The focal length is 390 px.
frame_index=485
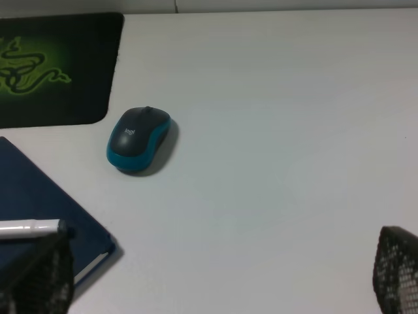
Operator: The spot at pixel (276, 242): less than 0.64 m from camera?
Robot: Yep
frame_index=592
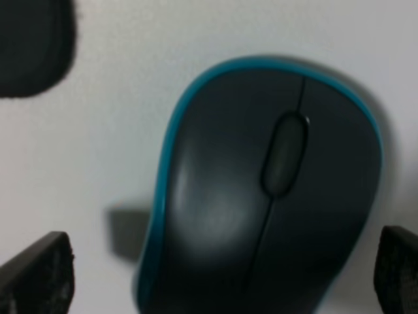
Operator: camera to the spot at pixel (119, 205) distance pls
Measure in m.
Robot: 0.131 m
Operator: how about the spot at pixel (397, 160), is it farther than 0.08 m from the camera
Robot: Yep
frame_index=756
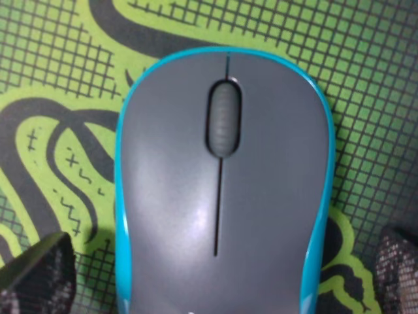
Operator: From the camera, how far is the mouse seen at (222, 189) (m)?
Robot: 0.099 m
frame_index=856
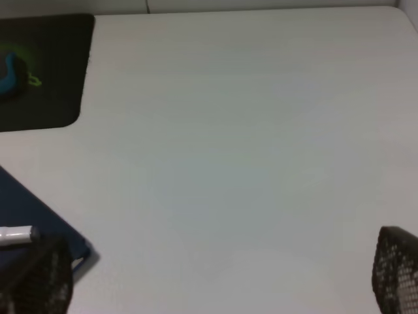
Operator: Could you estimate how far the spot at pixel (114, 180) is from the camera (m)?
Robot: 0.437 m
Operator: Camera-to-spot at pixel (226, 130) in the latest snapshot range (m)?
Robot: 0.472 m
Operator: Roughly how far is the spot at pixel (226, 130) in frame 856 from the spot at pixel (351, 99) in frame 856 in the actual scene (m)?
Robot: 0.161 m
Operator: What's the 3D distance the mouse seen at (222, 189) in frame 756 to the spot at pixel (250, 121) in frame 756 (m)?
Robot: 0.019 m
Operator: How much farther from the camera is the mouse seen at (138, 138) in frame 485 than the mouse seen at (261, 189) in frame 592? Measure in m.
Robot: 0.337 m
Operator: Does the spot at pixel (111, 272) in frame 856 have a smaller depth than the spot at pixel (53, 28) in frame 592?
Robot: Nope
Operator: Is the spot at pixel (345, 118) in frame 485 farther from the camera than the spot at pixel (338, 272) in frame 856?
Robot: Yep
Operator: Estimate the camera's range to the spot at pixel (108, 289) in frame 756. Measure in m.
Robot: 0.131 m
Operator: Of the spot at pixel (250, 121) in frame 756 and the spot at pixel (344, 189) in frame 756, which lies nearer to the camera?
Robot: The spot at pixel (250, 121) in frame 756
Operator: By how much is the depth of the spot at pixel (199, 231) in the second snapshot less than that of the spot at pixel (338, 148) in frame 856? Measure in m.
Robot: 0.354 m
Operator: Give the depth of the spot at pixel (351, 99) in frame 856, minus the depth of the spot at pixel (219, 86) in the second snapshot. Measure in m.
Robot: 0.394 m
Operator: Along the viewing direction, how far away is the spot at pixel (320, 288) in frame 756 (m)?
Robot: 0.126 m
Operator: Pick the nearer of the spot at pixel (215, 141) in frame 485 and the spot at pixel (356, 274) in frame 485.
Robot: The spot at pixel (356, 274) in frame 485
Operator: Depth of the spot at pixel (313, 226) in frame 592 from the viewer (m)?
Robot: 0.096 m
